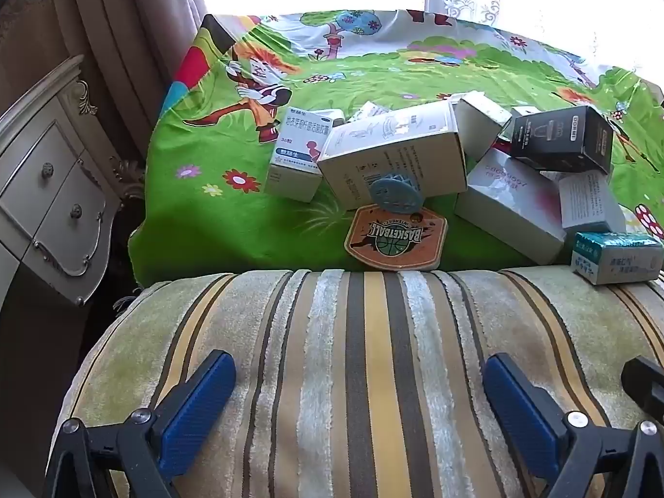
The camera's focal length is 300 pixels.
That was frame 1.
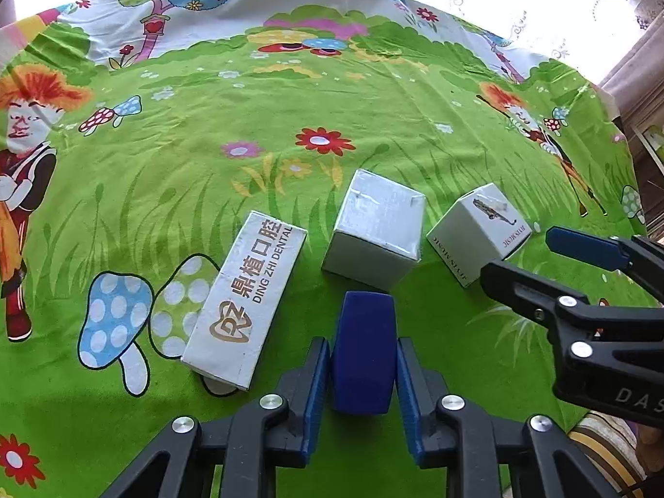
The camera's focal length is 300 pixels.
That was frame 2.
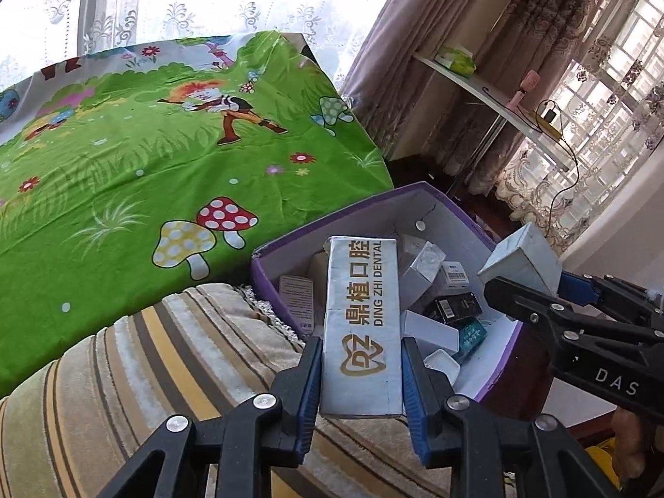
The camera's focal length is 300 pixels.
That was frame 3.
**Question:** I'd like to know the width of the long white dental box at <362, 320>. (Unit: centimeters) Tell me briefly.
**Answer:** Close to 3.0 cm.

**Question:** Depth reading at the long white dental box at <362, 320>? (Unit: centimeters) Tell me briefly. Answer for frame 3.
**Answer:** Maybe 11.7 cm.

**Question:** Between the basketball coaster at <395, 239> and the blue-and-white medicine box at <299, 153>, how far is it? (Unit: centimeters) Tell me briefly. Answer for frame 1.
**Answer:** About 9.4 cm.

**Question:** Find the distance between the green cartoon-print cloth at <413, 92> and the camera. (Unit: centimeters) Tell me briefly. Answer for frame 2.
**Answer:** Close to 27.5 cm.

